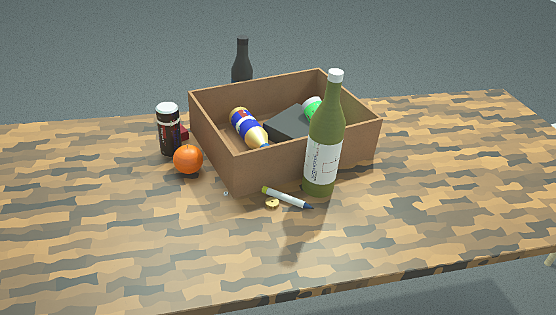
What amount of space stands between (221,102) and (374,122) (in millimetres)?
410

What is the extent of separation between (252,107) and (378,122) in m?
0.36

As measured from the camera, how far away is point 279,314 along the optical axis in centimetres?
167.5

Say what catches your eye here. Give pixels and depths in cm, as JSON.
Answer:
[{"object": "can", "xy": [168, 128], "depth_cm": 103.2}, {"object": "marker", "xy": [286, 197], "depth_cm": 97.9}, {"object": "bottle", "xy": [248, 128], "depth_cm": 111.3}]

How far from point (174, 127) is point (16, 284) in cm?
45.5

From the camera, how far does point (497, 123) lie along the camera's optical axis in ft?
4.36

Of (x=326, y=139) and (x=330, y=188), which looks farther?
(x=330, y=188)

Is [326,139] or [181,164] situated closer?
[326,139]

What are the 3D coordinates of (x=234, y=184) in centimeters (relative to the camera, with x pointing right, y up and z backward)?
(-9.6, -6.0, -96.1)

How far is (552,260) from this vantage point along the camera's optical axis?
6.338 feet

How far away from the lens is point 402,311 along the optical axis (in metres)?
1.72

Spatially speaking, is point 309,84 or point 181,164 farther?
point 309,84

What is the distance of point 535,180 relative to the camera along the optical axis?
3.651 feet

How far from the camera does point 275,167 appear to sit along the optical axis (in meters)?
0.99

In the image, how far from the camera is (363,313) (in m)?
1.70

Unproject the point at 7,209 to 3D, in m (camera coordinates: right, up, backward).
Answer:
(-0.567, -0.109, -0.912)

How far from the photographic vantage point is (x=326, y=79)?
4.093 ft

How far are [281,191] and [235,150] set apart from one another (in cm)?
19.0
